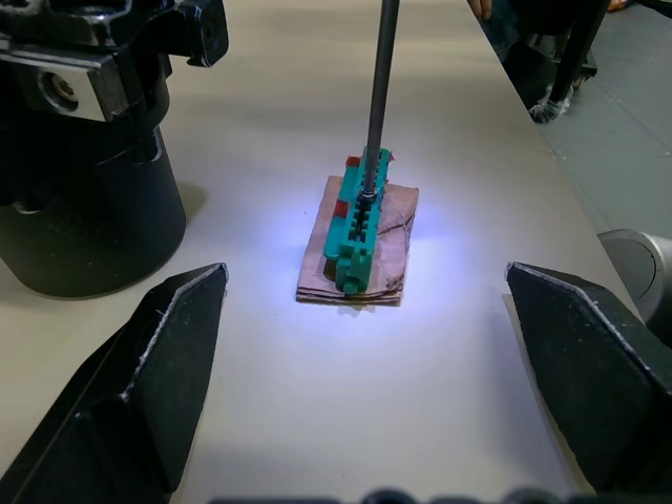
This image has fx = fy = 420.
Less than 20 cm from the camera: is that where the point at <310, 334> is? Yes or no?
Answer:
Yes
Can you tell if the point at <149, 353> is more than 9 cm away from the camera? Yes or no?
Answer:
No
Depth comparison between the point at <494, 138> and the point at <91, 284>: which is farther?
Answer:
The point at <494, 138>
what is distance of the point at <362, 362> to the camera
Answer in cm.
Answer:
9.6 cm
